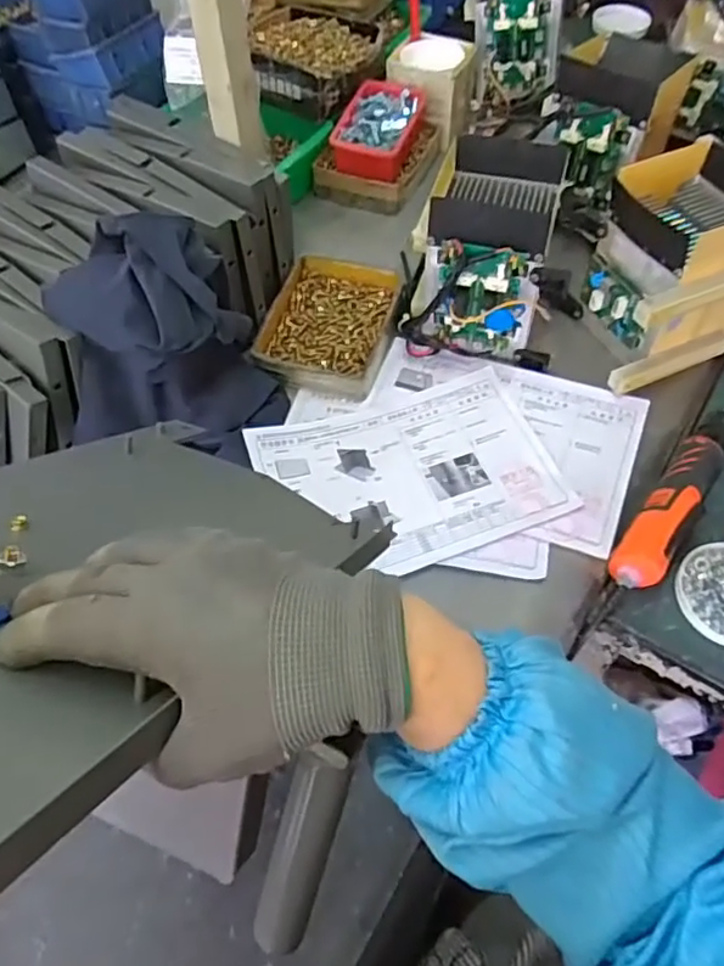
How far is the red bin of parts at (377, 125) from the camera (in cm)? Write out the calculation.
Edges: (399, 84), (354, 176)
Actual size ~ 14.6 cm
Size in pixels = sqrt((399 - 354)**2 + (176 - 84)**2) = 102 px
Focal length ~ 680 px
Depth = focal length * actual size / size in pixels = 680 * 14.6 / 102 = 97.3 cm
